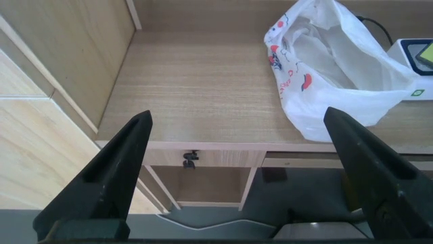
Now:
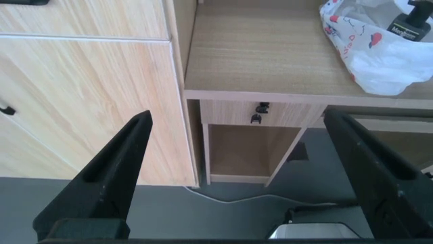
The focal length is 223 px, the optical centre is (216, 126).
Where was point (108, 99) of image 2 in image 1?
[19, 148]
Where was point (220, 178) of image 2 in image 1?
[189, 204]
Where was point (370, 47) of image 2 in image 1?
[302, 90]
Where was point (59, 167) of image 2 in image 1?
[12, 200]
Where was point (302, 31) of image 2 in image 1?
[245, 59]
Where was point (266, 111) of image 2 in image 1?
[196, 157]
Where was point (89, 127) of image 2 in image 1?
[17, 170]
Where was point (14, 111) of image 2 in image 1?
out of view
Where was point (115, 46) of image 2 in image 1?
out of view
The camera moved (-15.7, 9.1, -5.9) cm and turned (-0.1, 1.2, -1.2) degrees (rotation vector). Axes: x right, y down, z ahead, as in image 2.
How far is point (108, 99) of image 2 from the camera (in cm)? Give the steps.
Match in image 1: (19, 148)
Lens distortion: small
Without the rotation = (19, 148) rotated by (0.1, -1.2, 1.2) degrees = (10, 144)
Parallax in x = 10 − 108 = -98 px
Pixels from centre = 10 − 216 = -206 px
Depth = (focal length × move right − pixels from centre × move ahead) ÷ parallax = (223 × (-15.7) − (-206) × (-5.9)) ÷ (-98) = (-3501.1 − 1215.4) ÷ (-98) = -4716.5 ÷ (-98) = 48.1 cm
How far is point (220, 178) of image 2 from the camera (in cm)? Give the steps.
Match in image 1: (189, 204)
Lens distortion: small
Without the rotation = (189, 204) rotated by (0.1, -1.2, 1.2) degrees = (183, 203)
Parallax in x = 183 − 220 = -37 px
Pixels from centre = 183 − 216 = -33 px
Depth = (focal length × move right − pixels from centre × move ahead) ÷ parallax = (223 × (-15.7) − (-33) × (-5.9)) ÷ (-37) = (-3501.1 − 194.7) ÷ (-37) = -3695.8 ÷ (-37) = 99.9 cm
